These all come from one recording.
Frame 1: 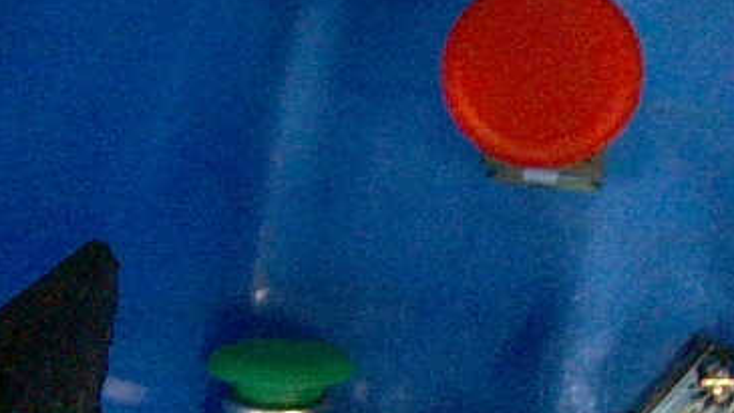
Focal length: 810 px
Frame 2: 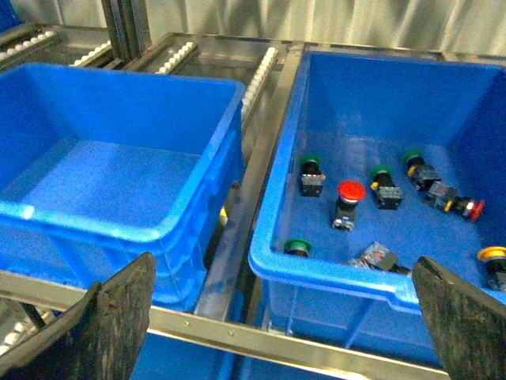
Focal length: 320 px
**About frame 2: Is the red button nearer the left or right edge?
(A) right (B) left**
A

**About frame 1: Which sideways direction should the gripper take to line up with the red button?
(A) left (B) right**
B

